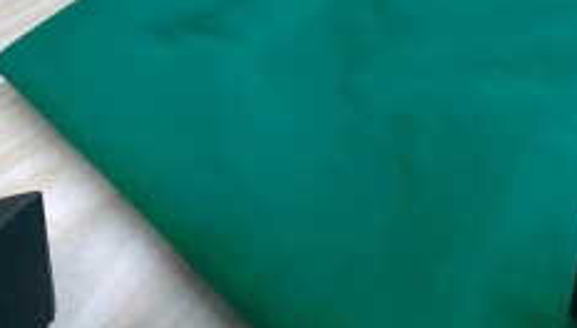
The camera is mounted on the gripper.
1. Which is closer to where the photo was taken from, the spot at pixel (242, 1) or the spot at pixel (212, 294)?
A: the spot at pixel (242, 1) B: the spot at pixel (212, 294)
B
2. distance camera the spot at pixel (441, 309)
A: 3.7 in B: 1.8 in
A
3. What's the camera depth reading for the spot at pixel (1, 172)?
A: 8.9 in B: 2.8 in C: 1.6 in D: 5.0 in
D
